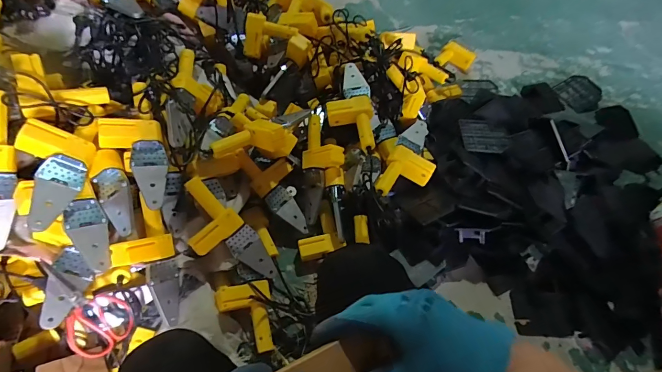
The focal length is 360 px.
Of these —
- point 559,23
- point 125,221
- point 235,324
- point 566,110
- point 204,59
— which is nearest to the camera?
point 125,221

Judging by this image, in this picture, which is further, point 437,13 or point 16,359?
point 437,13

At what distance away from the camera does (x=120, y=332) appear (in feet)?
2.321

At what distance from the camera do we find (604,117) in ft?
3.902

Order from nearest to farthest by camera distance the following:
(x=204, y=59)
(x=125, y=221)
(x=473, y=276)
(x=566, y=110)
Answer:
(x=125, y=221), (x=473, y=276), (x=204, y=59), (x=566, y=110)

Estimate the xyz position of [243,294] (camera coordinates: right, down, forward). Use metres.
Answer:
(-0.185, 0.229, 0.759)

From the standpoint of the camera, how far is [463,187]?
884 millimetres

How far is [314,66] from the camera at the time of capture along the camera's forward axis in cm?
103.7

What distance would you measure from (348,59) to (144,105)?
553 mm

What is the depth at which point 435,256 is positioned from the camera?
0.885 meters

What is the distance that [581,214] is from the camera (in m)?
0.868

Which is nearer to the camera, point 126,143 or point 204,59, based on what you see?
point 126,143

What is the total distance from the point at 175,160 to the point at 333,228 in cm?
39.8

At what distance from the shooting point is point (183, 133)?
0.782 metres

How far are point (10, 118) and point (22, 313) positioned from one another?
39.4 centimetres

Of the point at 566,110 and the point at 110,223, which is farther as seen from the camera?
the point at 566,110

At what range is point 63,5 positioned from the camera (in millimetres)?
884

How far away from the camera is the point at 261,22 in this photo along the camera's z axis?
0.993 meters

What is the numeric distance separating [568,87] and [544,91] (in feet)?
0.299

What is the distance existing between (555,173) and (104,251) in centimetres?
109.0

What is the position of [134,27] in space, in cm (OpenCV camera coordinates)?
(-47.6, -38.4, 86.8)

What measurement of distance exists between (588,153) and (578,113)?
0.318 metres

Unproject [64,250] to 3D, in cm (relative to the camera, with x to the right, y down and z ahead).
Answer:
(-50.0, 12.1, 67.2)
